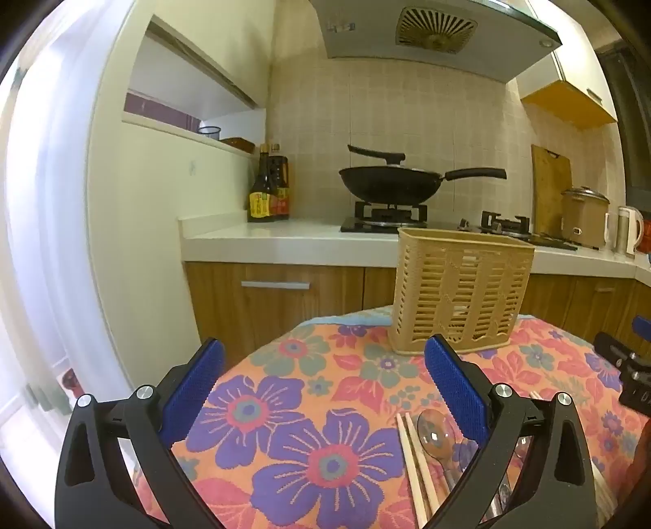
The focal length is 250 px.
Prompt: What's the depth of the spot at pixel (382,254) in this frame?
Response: 44.2 centimeters

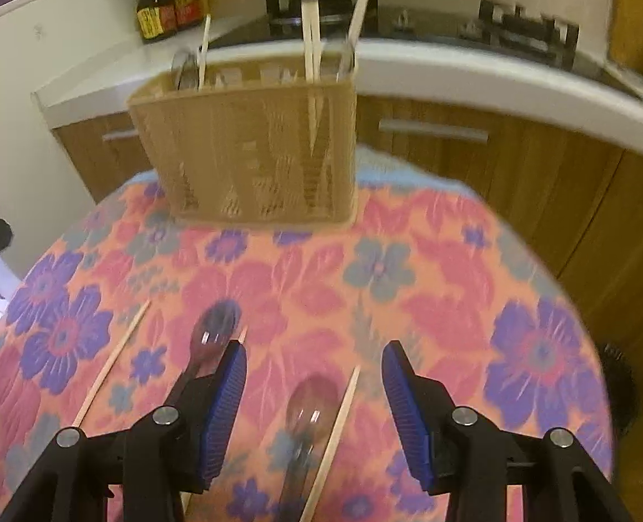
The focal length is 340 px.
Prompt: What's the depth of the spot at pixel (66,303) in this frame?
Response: 27.8 centimeters

